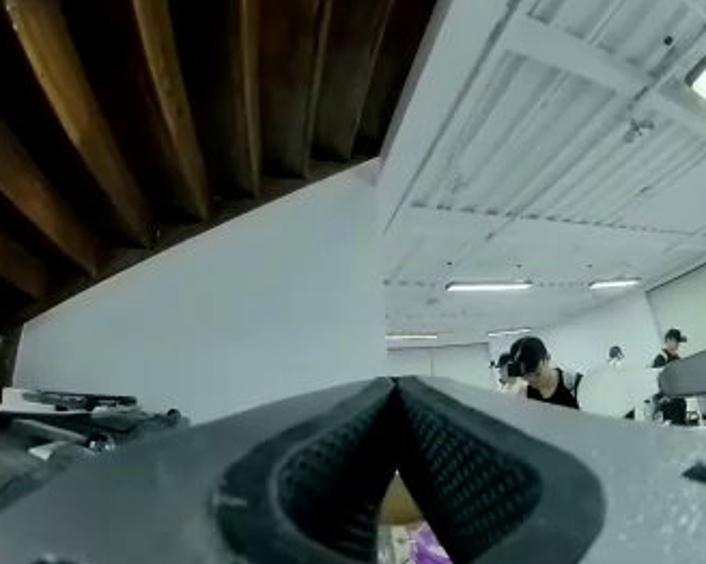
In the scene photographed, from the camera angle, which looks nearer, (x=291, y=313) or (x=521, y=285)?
(x=291, y=313)

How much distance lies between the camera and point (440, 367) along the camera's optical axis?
20.530ft

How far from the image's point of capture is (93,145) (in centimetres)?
82.4

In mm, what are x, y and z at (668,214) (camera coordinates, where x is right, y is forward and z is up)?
(3688, 2748, 635)

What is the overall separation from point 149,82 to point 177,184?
0.510m

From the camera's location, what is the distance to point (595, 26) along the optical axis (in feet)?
3.368

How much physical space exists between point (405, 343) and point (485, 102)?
5.021 meters

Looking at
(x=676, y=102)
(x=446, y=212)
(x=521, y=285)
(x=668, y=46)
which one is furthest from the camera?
(x=521, y=285)

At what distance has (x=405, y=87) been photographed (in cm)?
138.5

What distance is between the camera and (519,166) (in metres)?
2.123

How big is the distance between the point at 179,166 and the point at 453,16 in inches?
46.32

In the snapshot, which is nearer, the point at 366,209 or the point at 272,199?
the point at 272,199

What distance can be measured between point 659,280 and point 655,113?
5128 mm

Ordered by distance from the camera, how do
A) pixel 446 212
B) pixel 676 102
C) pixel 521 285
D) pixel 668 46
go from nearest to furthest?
1. pixel 668 46
2. pixel 676 102
3. pixel 446 212
4. pixel 521 285

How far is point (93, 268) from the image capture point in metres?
1.283

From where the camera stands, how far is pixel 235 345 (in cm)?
147.6

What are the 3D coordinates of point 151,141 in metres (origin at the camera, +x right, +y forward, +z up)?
(-0.707, 0.969, 0.455)

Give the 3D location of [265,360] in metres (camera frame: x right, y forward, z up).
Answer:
(-0.397, 1.494, -0.363)

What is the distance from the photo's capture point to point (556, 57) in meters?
1.055

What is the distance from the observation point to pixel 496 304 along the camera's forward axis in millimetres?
4814

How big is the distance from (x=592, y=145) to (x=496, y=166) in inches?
29.99

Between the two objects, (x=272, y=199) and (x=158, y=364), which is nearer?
(x=158, y=364)

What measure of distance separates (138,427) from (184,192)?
0.895 meters
